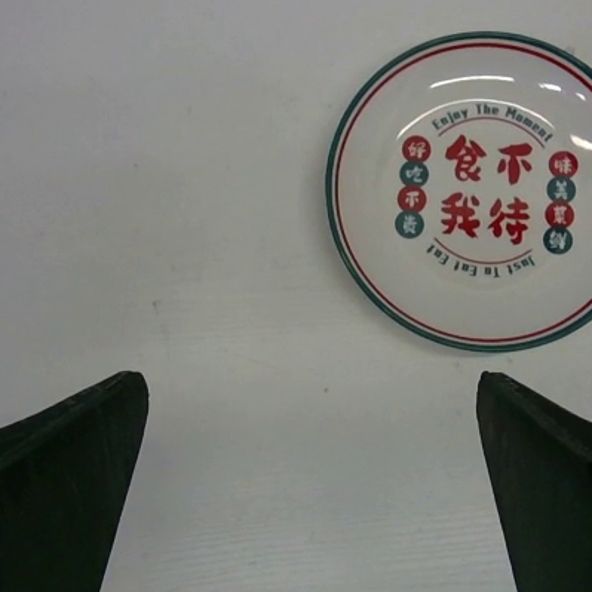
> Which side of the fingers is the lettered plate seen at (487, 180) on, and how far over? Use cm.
right: 10.5
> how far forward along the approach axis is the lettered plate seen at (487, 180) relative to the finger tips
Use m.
0.220
